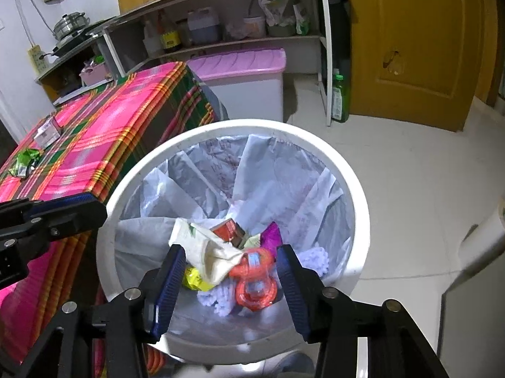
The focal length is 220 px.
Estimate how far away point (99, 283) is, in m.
0.183
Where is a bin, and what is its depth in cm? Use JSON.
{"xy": [346, 183], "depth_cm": 17.1}
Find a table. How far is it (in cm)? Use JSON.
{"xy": [114, 125], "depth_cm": 27.8}
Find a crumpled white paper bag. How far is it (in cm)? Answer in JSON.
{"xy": [210, 248], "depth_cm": 21.7}
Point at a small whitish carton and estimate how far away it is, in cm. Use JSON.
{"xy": [47, 130], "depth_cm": 31.3}
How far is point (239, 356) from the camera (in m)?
0.107
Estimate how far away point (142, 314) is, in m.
0.068
